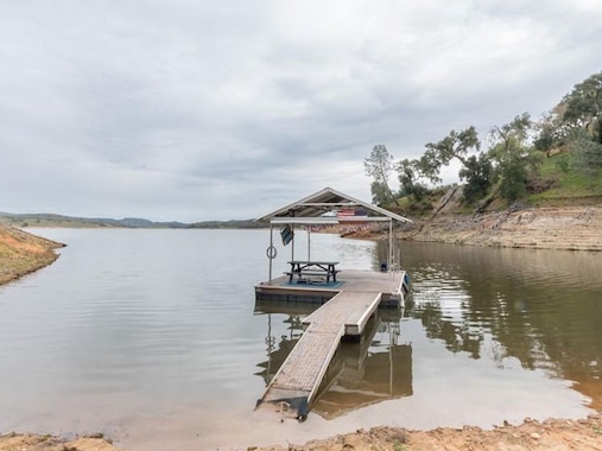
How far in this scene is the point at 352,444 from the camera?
4632 mm

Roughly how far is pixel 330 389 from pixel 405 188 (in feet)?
193

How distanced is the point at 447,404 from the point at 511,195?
45.0 metres

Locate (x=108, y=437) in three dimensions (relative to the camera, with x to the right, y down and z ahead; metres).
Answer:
(-2.57, 2.85, 5.41)

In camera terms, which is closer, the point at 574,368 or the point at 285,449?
the point at 285,449

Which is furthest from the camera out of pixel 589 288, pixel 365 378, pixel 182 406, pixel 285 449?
pixel 589 288

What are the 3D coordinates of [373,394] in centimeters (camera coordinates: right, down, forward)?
(129, 296, 662)

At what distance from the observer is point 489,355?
8.24 metres

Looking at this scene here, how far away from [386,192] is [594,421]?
63.9m

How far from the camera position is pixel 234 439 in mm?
5211

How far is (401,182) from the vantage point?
62632mm

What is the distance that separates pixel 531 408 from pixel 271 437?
4.10 m

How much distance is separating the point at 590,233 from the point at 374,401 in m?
33.0

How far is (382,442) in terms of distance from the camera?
4.68m

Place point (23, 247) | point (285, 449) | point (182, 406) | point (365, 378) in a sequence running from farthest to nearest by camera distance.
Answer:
point (23, 247) > point (365, 378) > point (182, 406) > point (285, 449)

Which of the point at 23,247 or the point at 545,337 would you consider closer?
the point at 545,337

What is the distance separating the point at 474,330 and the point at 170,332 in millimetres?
8277

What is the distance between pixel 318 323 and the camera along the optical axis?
9.57m

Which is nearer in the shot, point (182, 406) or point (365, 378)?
point (182, 406)

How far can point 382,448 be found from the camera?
4.51 m

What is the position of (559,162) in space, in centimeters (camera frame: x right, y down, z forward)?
(3255, -796, 4503)

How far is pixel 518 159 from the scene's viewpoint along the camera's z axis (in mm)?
44831

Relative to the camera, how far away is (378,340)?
391 inches
